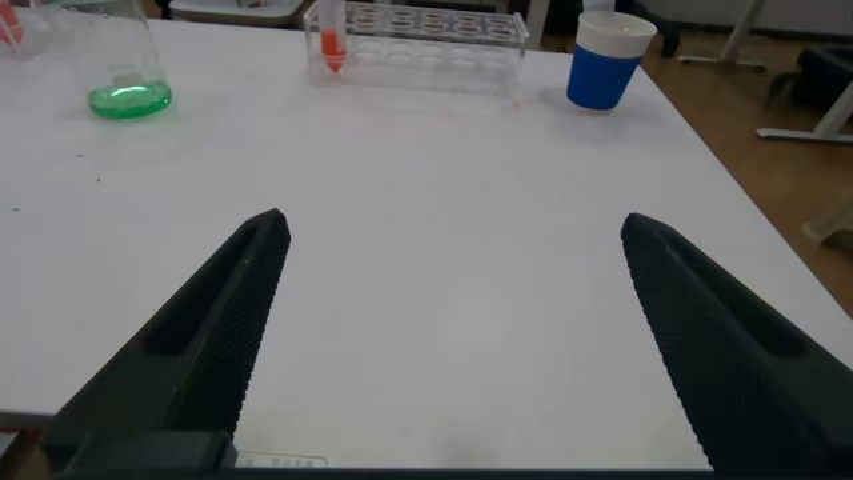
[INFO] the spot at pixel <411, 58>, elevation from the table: 1.0 inches
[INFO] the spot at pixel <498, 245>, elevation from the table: 0.0 inches
